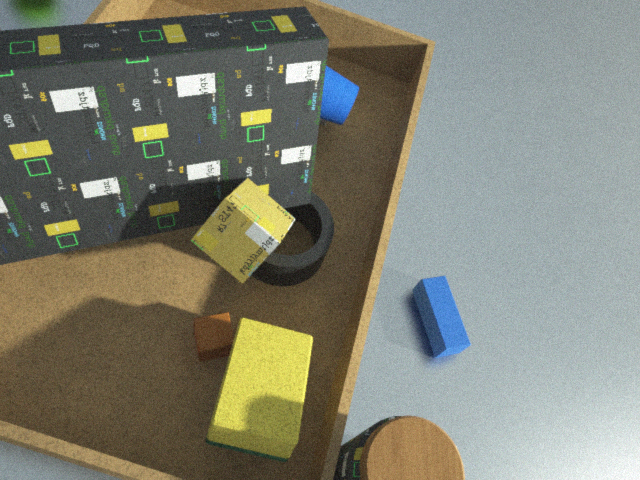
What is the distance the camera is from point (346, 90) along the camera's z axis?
0.599 meters

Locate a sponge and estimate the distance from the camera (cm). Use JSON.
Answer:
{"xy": [262, 391], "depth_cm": 42.9}

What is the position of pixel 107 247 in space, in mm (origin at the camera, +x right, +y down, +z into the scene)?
(-223, 8, 555)

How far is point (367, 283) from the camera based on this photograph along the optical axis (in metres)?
0.523

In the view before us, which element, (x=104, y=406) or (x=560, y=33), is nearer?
(x=104, y=406)

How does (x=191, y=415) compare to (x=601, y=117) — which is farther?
(x=601, y=117)

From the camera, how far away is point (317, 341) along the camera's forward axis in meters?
0.550

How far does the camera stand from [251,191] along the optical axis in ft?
1.593

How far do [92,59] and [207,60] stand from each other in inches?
3.15

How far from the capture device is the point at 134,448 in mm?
469

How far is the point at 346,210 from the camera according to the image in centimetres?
63.6

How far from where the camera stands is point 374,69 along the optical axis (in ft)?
2.497

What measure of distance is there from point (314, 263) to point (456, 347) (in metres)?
0.170

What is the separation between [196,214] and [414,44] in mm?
395

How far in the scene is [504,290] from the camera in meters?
0.628

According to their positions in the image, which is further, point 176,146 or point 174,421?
point 174,421

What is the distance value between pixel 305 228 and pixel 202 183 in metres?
0.161

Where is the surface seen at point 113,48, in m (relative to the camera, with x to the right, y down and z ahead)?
(-0.149, -0.138, 0.382)
